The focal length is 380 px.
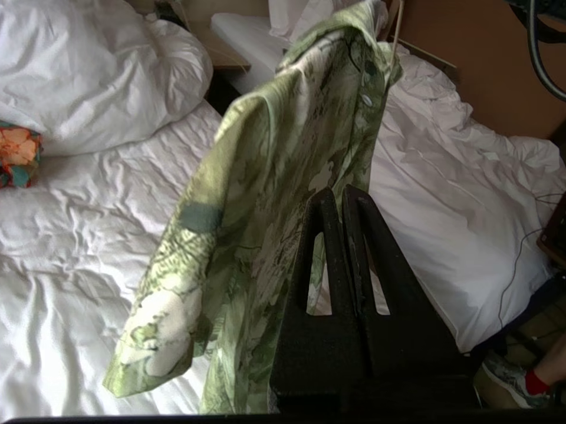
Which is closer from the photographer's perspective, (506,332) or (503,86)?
(506,332)

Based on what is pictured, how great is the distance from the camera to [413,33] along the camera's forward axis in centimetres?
252.3

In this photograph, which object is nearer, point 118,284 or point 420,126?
point 118,284

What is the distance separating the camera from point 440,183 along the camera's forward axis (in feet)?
4.67

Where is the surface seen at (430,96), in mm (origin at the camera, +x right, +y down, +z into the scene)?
(703, -550, 1773)

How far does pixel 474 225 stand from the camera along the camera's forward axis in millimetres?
1335

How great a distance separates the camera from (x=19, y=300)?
26.10 inches

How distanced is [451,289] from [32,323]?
1274 millimetres

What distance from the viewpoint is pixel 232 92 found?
81.23 inches

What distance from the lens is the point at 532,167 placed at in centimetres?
178.2

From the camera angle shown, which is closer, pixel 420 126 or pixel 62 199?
pixel 62 199

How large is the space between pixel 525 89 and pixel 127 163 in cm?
228.0

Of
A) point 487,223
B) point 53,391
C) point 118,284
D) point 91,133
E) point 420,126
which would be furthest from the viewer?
point 420,126

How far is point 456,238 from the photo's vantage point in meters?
1.34

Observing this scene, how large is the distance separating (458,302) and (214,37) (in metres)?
1.71

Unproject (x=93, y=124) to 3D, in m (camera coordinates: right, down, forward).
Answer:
(-0.449, -0.208, 0.929)

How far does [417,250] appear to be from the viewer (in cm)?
143.0

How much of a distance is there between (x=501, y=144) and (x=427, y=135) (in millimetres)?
405

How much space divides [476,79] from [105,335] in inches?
98.03

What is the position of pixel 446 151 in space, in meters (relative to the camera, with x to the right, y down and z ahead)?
(0.704, -0.260, 1.591)

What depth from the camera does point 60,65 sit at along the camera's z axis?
85.7 centimetres

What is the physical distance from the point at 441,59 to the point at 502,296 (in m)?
1.77

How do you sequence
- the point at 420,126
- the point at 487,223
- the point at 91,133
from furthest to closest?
the point at 420,126 > the point at 487,223 > the point at 91,133
